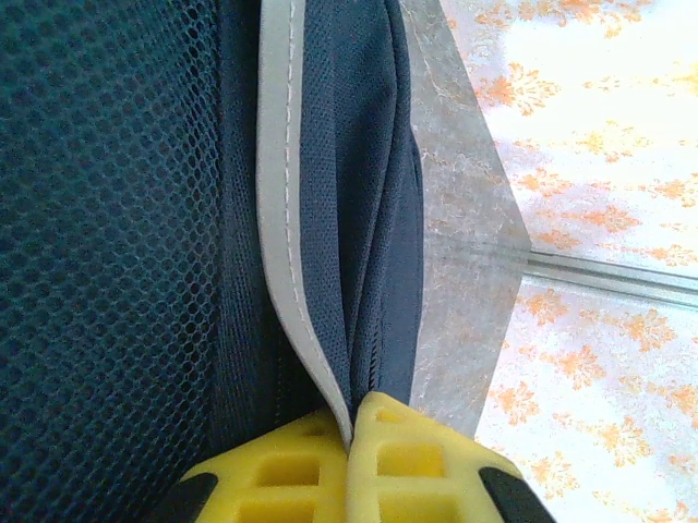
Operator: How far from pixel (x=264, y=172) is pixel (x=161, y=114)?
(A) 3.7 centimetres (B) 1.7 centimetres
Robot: (B)
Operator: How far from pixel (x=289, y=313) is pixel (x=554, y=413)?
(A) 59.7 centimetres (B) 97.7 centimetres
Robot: (A)
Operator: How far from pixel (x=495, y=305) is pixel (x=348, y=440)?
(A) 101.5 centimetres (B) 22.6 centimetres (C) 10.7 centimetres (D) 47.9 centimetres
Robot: (D)
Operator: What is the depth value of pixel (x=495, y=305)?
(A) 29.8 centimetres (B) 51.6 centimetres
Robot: (B)
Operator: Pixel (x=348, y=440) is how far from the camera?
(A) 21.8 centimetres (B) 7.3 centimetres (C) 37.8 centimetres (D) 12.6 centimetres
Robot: (B)
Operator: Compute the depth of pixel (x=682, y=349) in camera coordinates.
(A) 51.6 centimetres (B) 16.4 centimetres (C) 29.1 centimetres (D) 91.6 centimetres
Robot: (A)
